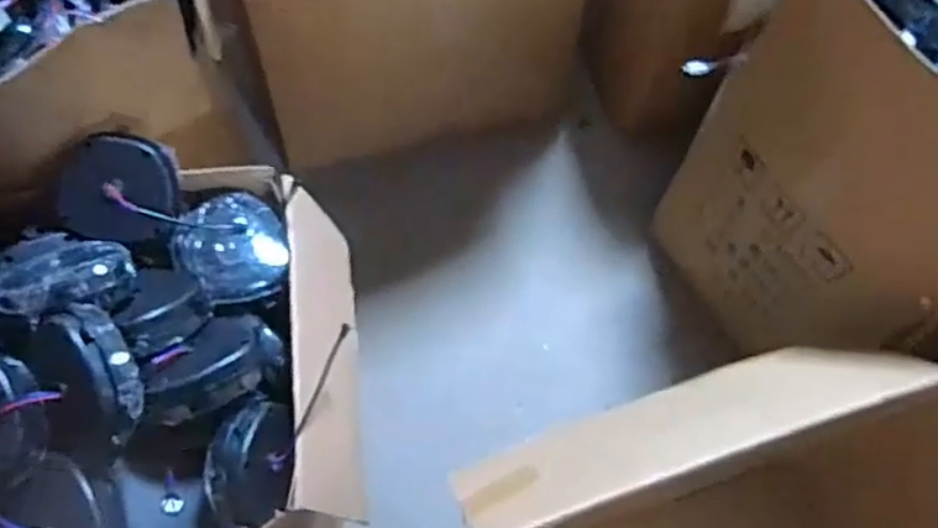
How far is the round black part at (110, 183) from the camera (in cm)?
96.3
